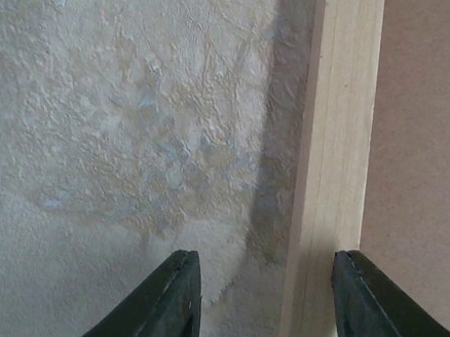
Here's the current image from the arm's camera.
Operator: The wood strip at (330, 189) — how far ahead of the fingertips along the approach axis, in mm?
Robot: 11 mm
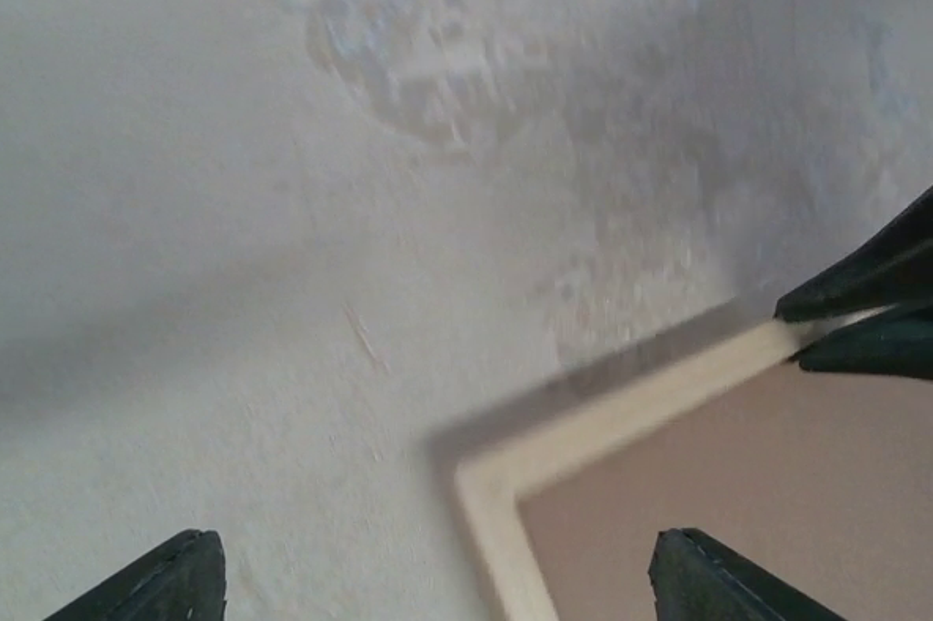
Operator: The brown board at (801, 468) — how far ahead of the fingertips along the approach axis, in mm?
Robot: 128 mm
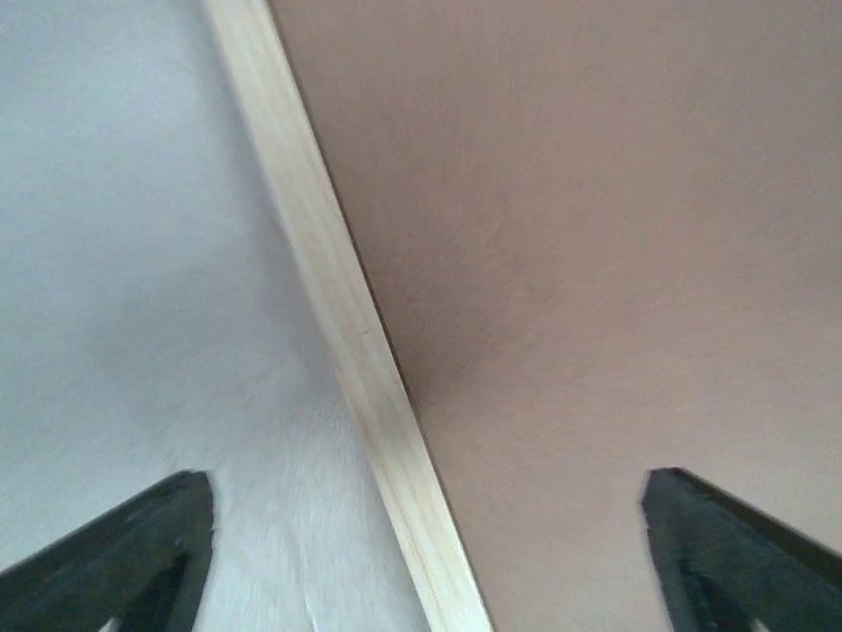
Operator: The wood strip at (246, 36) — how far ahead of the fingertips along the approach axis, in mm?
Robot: 99 mm
